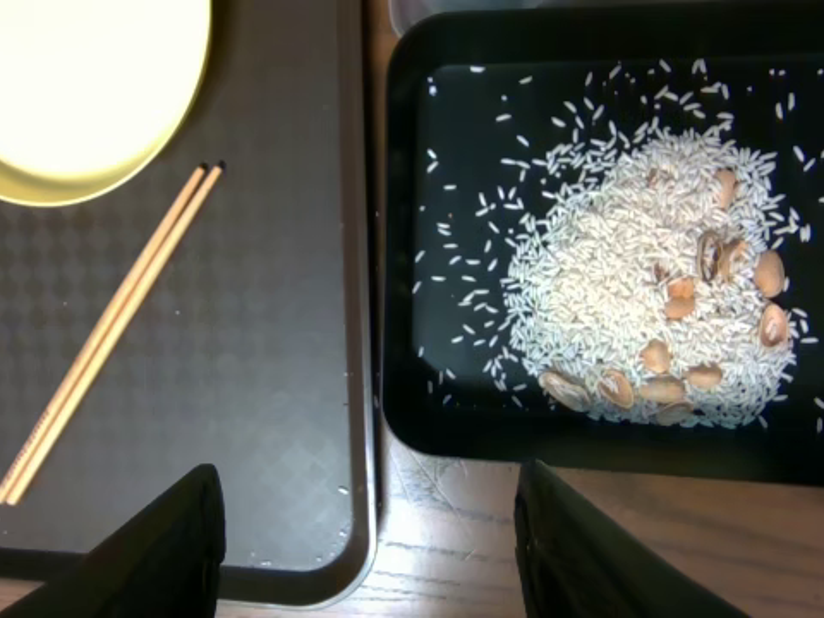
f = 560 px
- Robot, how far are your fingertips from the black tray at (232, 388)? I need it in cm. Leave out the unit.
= 21.9
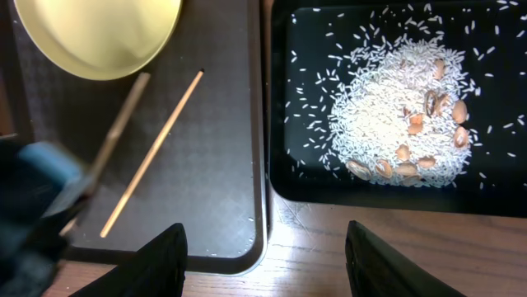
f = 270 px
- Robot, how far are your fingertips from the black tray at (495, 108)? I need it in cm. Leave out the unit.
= 26.3
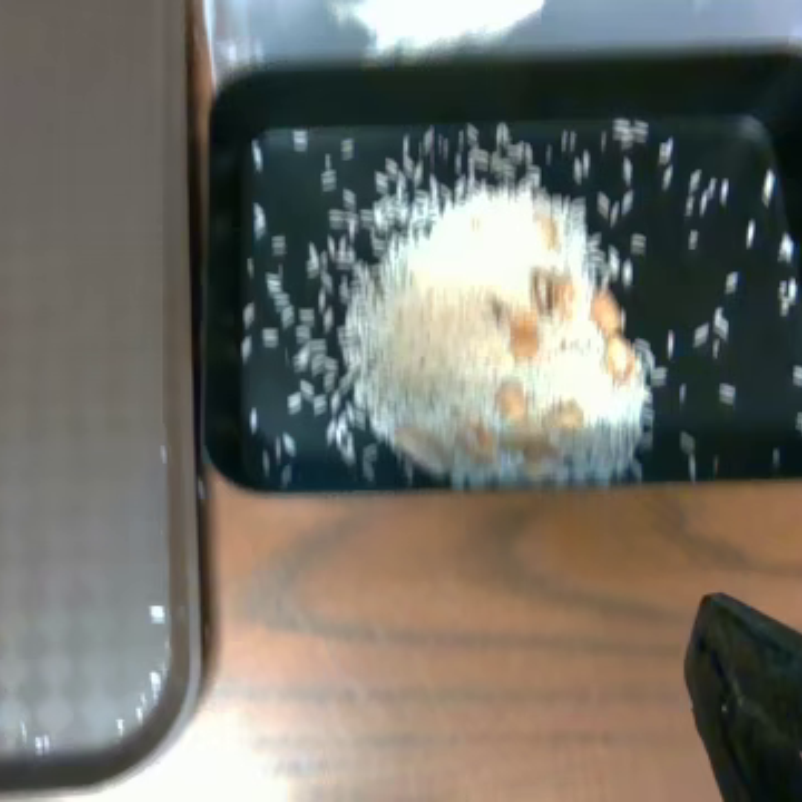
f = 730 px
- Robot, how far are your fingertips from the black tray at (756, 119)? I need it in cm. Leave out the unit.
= 35.5
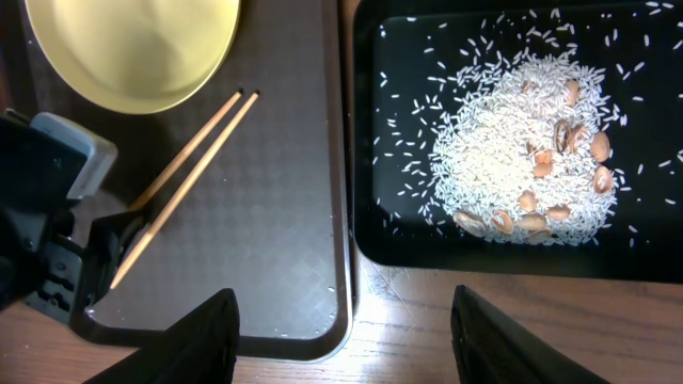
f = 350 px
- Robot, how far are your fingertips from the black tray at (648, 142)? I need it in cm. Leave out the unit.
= 26.4
